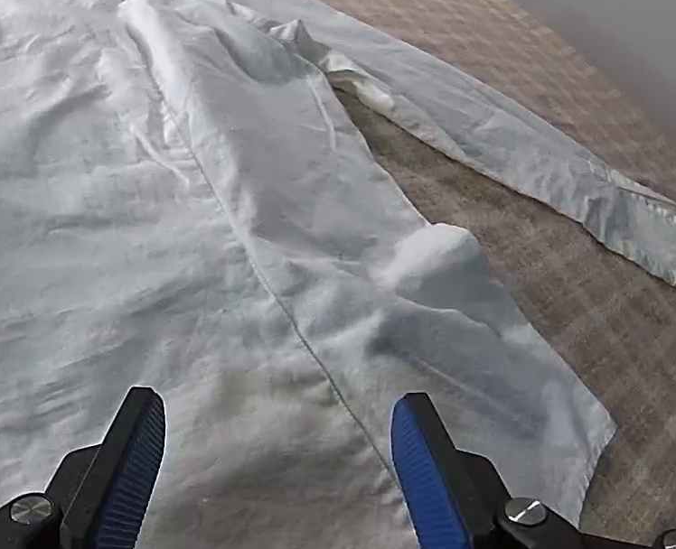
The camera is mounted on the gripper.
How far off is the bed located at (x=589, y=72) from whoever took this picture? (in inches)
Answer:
Close to 22.8 in.
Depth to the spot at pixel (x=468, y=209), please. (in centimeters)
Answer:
About 31.0 cm.
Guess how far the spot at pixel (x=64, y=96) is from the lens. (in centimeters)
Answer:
Close to 24.5 cm.
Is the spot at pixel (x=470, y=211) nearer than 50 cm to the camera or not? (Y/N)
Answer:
Y.
